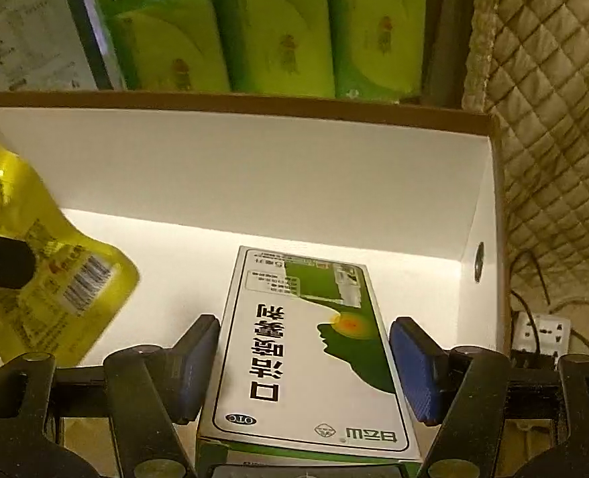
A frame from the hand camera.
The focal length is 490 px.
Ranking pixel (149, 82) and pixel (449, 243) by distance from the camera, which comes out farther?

Pixel (149, 82).

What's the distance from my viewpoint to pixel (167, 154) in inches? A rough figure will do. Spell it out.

Twelve inches.

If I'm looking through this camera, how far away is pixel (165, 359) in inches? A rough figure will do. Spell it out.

Four inches.

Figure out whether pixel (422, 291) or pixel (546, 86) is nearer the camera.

Pixel (422, 291).

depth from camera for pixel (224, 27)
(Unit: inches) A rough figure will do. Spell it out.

Thirteen inches.

